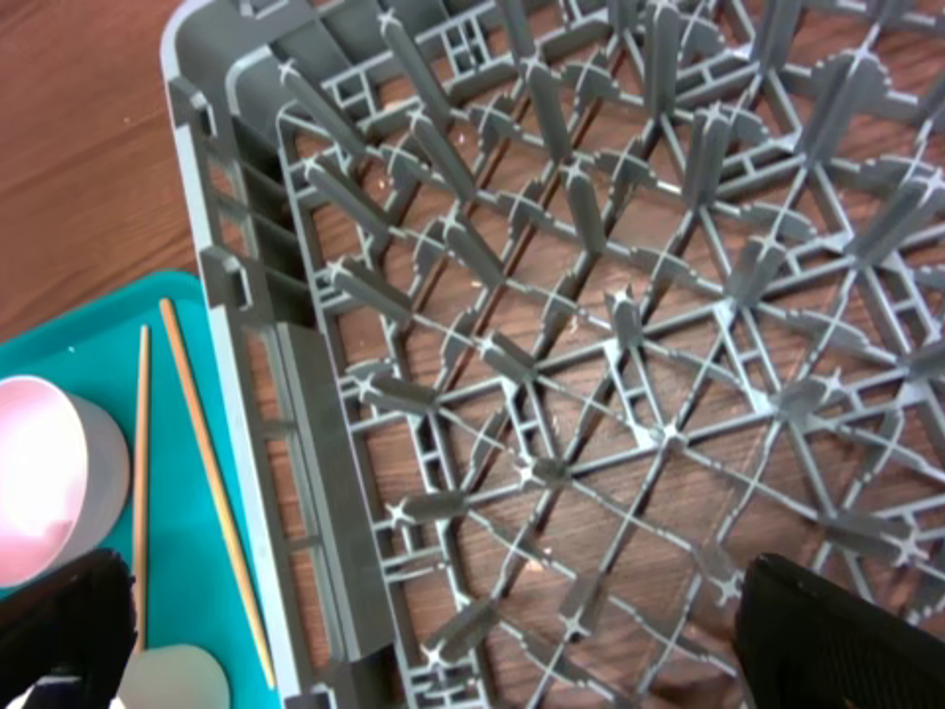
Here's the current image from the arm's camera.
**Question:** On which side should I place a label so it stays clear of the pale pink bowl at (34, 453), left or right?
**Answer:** right

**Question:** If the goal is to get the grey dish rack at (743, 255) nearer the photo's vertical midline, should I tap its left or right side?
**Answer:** right

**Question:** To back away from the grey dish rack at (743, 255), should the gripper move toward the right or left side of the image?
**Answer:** left

